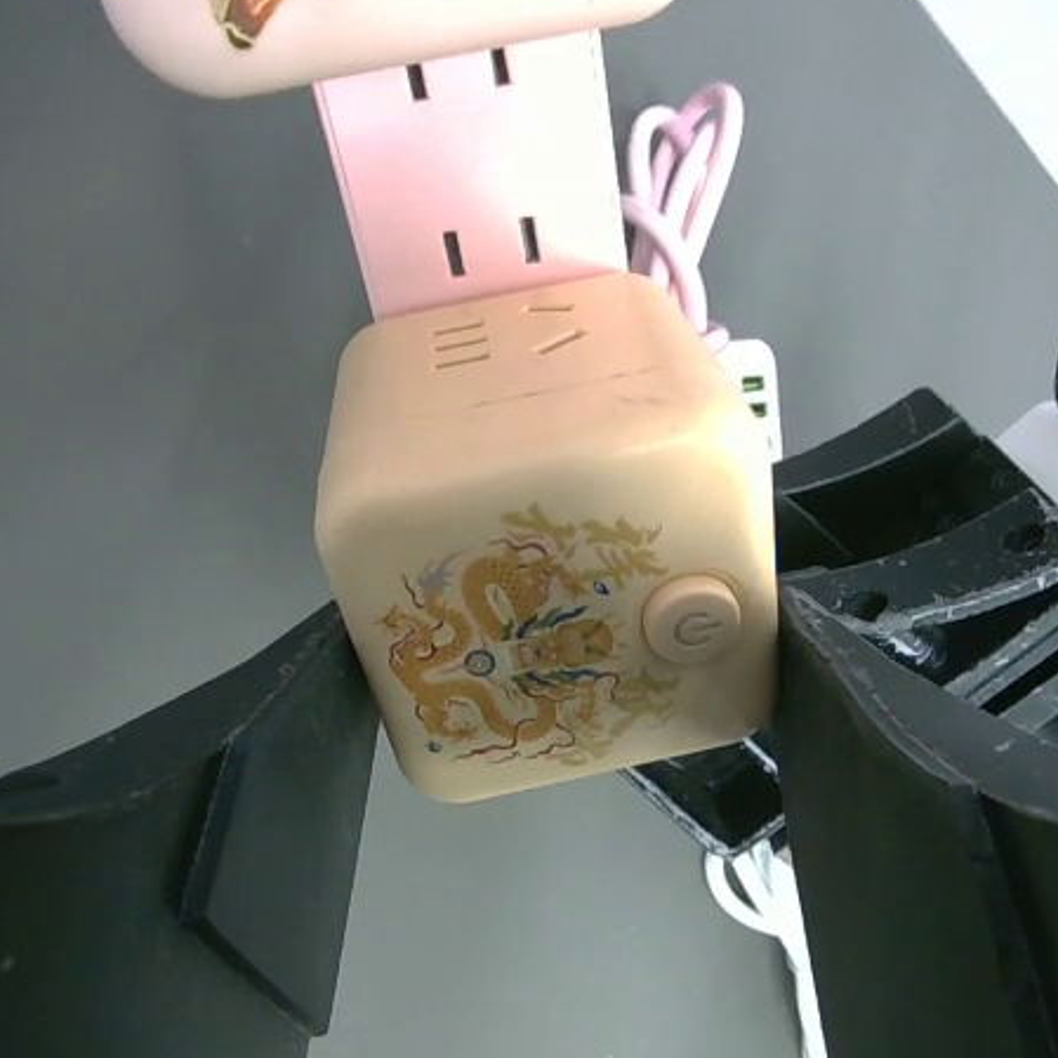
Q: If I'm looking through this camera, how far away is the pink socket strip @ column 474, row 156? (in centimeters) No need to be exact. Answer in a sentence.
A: The pink socket strip @ column 474, row 156 sits 14 cm from the camera.
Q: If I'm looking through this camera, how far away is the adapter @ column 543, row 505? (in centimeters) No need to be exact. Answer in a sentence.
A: The adapter @ column 543, row 505 sits 11 cm from the camera.
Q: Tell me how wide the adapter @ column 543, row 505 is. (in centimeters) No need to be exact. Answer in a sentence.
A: For the adapter @ column 543, row 505, the width is 6 cm.
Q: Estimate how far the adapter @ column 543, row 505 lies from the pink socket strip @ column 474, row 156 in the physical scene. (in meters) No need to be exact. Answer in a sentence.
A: The distance separating the pink socket strip @ column 474, row 156 and the adapter @ column 543, row 505 is roughly 0.06 m.
